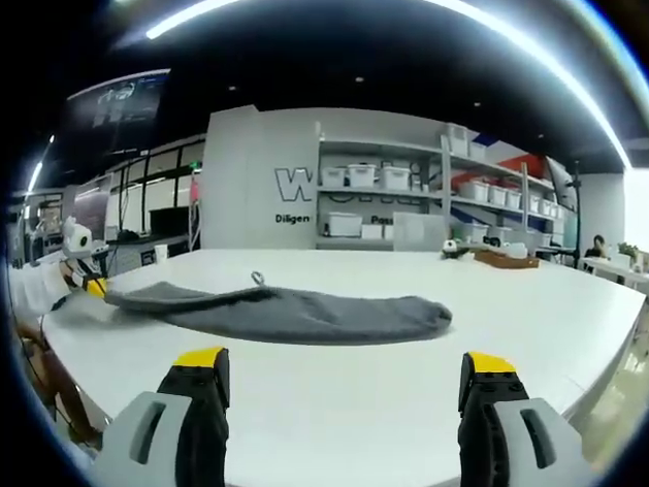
Which has the larger distance to the camera, the spot at pixel <307, 293> or the spot at pixel <297, 321>?
The spot at pixel <307, 293>.

What distance separates the spot at pixel <311, 173> from the camera?
2.85 m.

How far does the spot at pixel <377, 227> lie from the point of view of this shot?
2.50 m.

Tell me the distance between the camera and the spot at pixel <299, 128>.
2.78 m.

depth of the spot at pixel <517, 179>
2.35 m.

Please report the distance between the lens and the spot at pixel <424, 150>.
2.18 m.

For the log: distance between the spot at pixel <299, 128> and the spot at pixel <517, 179>?
3.48 m.

